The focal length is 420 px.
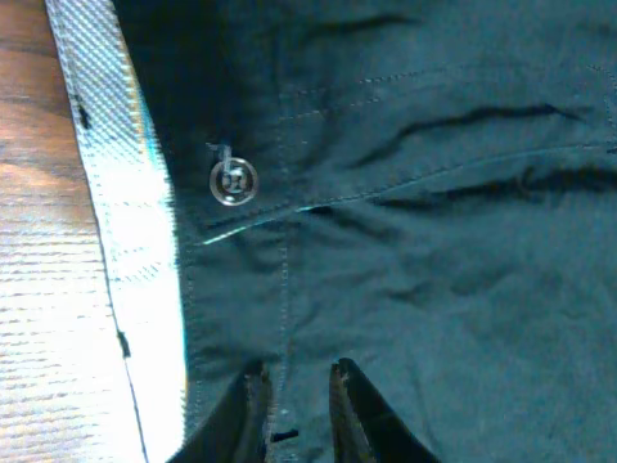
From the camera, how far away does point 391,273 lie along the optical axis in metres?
0.192

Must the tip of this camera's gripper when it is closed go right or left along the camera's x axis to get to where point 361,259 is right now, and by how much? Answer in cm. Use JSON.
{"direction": "right", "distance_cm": 2.6}

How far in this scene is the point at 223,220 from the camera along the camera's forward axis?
15.5 centimetres

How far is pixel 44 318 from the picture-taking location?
0.137 m

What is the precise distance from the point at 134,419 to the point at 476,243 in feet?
0.554

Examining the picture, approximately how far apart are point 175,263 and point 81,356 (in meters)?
0.046

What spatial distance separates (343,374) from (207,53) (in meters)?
0.112

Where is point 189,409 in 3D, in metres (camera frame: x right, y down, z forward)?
(-0.048, 0.071, 0.166)

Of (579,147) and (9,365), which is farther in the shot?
(579,147)

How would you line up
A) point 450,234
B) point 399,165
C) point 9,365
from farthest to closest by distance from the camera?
point 450,234, point 399,165, point 9,365

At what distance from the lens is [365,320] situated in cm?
19.4

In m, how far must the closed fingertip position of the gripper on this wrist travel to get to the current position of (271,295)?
0.079

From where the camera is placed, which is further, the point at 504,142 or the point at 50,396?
the point at 504,142

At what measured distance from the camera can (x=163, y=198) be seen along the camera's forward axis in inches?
5.63

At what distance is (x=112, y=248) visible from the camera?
0.458 ft

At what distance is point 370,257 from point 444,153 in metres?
0.055

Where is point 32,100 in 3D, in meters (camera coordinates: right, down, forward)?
(-0.081, -0.038, 0.120)

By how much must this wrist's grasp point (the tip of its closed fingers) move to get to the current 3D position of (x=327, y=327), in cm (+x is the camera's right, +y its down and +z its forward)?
(1.1, 0.9, 9.1)

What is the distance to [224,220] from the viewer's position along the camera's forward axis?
0.511ft

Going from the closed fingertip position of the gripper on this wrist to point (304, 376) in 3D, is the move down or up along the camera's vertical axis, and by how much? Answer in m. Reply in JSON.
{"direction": "down", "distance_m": 0.031}

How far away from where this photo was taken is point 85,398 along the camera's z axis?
0.150 meters

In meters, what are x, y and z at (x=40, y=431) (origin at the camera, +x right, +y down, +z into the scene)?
(-0.096, 0.072, 0.147)

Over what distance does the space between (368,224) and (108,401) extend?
0.123 meters

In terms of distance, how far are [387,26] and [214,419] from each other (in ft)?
0.491

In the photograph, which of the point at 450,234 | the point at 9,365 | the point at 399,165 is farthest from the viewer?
the point at 450,234

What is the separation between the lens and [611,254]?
0.770 feet

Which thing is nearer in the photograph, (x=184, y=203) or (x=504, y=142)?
(x=184, y=203)
